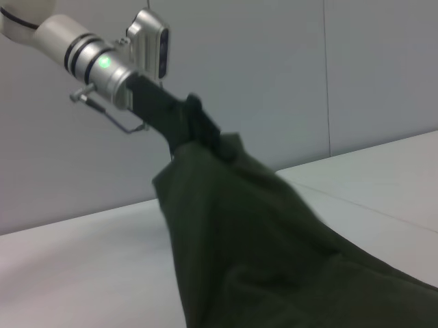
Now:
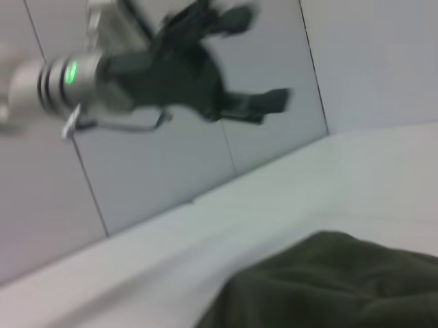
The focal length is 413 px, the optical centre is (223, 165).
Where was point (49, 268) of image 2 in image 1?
[114, 213]
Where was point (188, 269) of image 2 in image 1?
hidden
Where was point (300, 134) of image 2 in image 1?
[416, 120]
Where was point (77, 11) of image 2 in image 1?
out of view
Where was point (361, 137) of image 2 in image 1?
out of view
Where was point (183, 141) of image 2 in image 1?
[277, 105]
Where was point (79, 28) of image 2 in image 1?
out of view
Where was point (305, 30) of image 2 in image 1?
out of view
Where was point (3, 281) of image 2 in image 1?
[68, 217]
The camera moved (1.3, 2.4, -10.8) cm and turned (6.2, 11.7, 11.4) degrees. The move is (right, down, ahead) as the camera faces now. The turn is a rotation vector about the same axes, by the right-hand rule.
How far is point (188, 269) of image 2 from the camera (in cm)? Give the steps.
In image 1: hidden, so can't triangulate
Depth by eye ≈ 61.1 cm
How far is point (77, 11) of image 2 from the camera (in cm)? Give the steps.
In image 1: out of view, so can't triangulate
Depth by eye ≈ 87.9 cm
